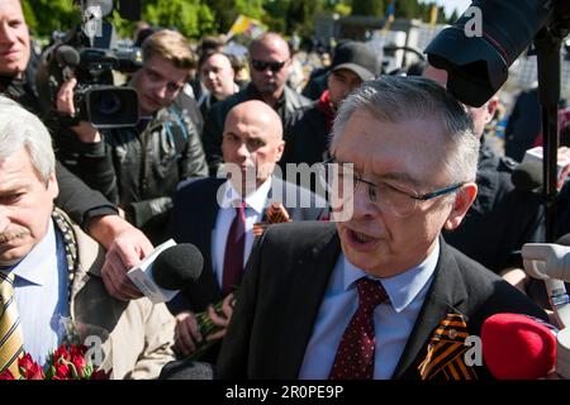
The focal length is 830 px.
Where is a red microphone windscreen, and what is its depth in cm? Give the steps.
Location: (517, 347)
Edge pixels: (481, 333), (555, 361)
Span in the image = sqrt((555 - 481)^2 + (361 - 333)^2) = 79 px
True span ≈ 8.8 cm
Depth = focal length * true span / span in the image = 830 * 8.8 / 79 = 92.5 cm
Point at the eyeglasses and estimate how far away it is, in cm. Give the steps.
Location: (374, 191)
Edge pixels: (319, 177), (456, 190)
Span in the image = sqrt((456 - 319)^2 + (190 - 177)^2) = 138 px
True span ≈ 18.4 cm
Depth = focal length * true span / span in the image = 830 * 18.4 / 138 = 110.7 cm
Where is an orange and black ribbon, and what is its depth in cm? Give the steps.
Location: (447, 352)
Edge pixels: (442, 379), (455, 314)
Span in the image = sqrt((455 - 442)^2 + (379 - 314)^2) = 66 px
True span ≈ 8.9 cm
Depth = focal length * true span / span in the image = 830 * 8.9 / 66 = 111.9 cm
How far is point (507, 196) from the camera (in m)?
1.59
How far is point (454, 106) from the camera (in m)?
1.12
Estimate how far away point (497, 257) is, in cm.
159.2
